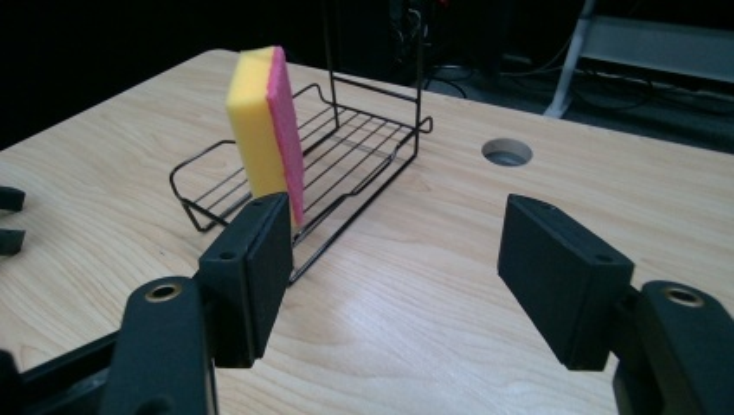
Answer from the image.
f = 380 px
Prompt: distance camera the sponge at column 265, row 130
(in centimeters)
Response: Roughly 22.1 cm.

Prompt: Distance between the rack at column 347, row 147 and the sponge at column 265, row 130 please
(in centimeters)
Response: Roughly 20.0 cm.

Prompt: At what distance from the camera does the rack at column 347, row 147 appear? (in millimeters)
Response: Roughly 416 mm.

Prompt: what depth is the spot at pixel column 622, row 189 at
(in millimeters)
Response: Roughly 335 mm.

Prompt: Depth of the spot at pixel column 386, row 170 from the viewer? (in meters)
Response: Roughly 0.381 m.

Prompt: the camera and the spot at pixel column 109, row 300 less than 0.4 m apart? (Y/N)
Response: Y.

